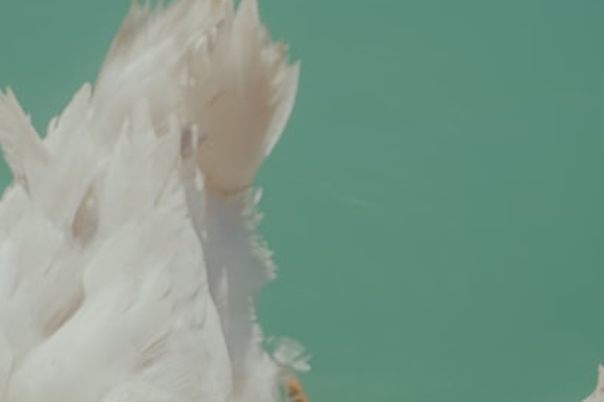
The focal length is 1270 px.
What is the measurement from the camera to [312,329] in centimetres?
494

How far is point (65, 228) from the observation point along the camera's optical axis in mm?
3655

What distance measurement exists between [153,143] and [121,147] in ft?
0.36

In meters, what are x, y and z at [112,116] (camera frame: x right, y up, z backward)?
(-0.59, 0.26, -3.98)

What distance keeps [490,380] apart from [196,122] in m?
1.67

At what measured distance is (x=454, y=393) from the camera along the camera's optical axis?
479 cm

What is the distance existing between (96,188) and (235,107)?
531 mm

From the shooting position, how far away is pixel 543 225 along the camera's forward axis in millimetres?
5533

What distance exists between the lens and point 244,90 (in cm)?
397

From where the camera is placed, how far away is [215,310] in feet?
12.5

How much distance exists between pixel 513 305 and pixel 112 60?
1.97 m

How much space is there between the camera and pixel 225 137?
13.2 ft

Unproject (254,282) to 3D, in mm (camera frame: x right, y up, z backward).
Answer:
(-154, -266, -4148)

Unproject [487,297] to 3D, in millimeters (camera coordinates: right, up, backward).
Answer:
(746, -392, -5204)

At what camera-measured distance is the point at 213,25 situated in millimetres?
3911

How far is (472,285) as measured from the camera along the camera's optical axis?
523cm
